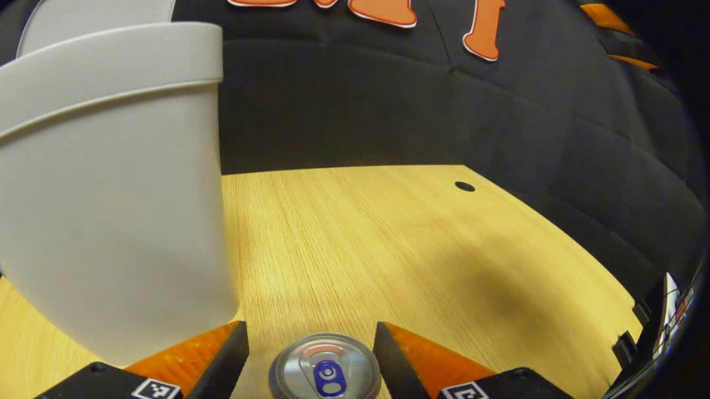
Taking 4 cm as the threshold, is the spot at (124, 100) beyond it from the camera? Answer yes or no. yes
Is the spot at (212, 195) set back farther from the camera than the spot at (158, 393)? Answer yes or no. yes
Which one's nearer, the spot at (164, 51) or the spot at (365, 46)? the spot at (164, 51)
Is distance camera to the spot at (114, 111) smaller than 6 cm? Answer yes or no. no
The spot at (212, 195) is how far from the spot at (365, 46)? about 45 cm
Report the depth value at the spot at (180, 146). about 14 cm
